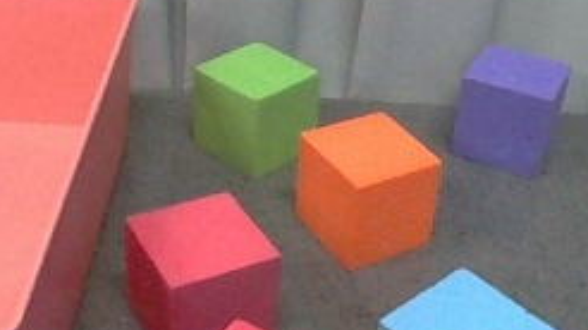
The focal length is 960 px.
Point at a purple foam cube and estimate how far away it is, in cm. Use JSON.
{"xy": [512, 89], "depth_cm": 63.1}
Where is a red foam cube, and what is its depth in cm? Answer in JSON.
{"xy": [204, 269], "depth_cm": 45.6}
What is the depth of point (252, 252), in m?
0.469
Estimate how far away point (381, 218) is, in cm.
54.7
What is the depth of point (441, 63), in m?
0.709
